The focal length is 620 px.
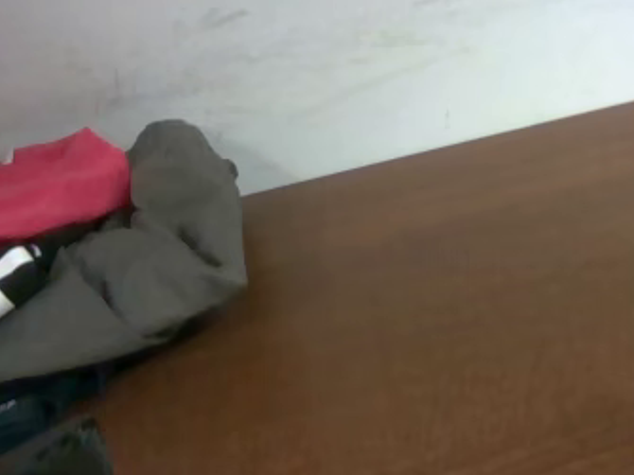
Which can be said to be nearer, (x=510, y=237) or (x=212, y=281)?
(x=212, y=281)

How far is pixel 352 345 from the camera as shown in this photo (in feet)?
1.28

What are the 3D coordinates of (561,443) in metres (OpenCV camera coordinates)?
(0.117, 0.099, 0.281)

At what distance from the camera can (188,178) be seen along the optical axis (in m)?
0.49

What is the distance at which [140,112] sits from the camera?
1.971 ft

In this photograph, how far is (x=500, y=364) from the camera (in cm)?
33.9

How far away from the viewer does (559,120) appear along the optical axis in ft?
2.00

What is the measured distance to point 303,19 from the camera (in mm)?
561

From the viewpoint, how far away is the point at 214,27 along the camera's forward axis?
1.849ft

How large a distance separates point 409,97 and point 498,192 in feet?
0.48

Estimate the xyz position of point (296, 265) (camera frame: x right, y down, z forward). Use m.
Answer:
(-0.014, 0.022, 0.495)

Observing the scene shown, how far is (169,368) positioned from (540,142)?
39.1cm

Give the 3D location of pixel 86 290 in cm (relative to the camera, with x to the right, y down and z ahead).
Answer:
(-13.4, 3.1, 38.9)

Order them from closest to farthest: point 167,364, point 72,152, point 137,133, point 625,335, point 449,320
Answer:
point 625,335 → point 449,320 → point 167,364 → point 72,152 → point 137,133

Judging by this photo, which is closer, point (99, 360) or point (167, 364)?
point (99, 360)

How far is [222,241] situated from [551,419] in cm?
23.6

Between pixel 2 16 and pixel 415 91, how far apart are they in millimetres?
363

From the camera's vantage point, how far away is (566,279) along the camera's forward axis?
388 millimetres

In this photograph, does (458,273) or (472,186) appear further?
(472,186)

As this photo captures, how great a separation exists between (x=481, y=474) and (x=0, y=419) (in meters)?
0.28

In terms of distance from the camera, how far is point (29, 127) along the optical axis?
60.7cm

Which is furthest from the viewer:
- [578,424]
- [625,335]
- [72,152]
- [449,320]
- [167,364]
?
[72,152]

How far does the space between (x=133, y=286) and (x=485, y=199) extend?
0.928ft
